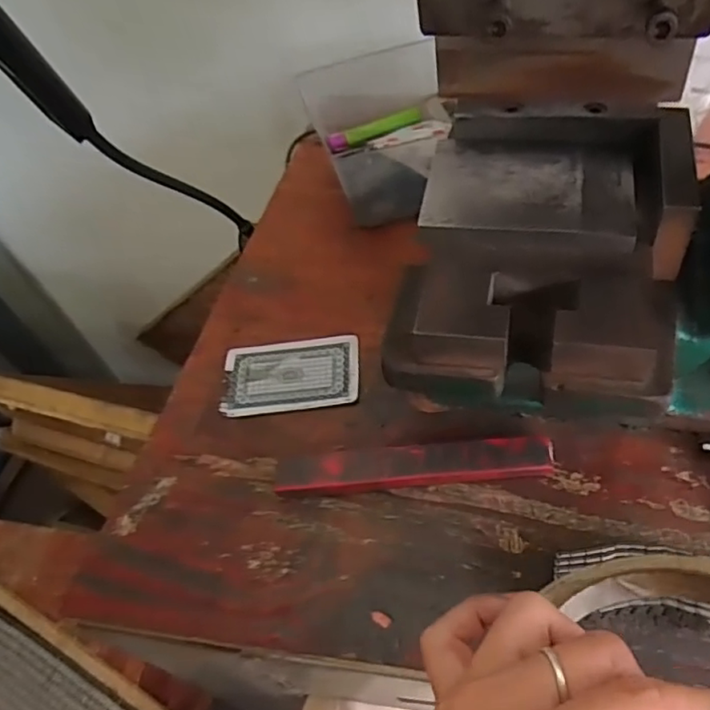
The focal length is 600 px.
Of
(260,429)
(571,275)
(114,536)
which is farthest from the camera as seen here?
(260,429)

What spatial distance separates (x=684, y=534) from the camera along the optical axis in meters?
0.274

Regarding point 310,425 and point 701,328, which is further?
point 310,425

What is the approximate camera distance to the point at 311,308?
1.420 feet

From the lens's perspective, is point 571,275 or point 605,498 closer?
point 571,275

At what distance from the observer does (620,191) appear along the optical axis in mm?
283

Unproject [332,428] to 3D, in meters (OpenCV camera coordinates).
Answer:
(-0.012, 0.045, 0.359)

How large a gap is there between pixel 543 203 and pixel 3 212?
33.26 inches

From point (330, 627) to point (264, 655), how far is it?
0.132 feet

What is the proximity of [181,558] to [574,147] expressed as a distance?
0.292 meters

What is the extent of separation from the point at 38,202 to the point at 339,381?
754mm

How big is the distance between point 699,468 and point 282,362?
0.260 metres

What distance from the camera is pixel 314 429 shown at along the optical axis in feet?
1.182

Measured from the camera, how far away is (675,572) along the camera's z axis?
0.198 metres

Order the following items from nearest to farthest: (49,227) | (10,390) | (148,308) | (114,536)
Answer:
(114,536), (10,390), (49,227), (148,308)

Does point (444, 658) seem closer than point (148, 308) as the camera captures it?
Yes

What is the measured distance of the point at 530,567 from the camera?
28.1 cm

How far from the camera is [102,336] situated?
1.038 meters

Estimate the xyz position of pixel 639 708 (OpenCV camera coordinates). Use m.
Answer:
(0.067, 0.084, 0.123)

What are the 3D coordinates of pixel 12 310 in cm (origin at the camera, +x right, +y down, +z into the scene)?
(-46.1, -5.1, 92.1)

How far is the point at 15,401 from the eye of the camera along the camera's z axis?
68.6 centimetres

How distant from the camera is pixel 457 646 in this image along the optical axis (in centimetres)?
17.9

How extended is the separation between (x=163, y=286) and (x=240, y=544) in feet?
2.796
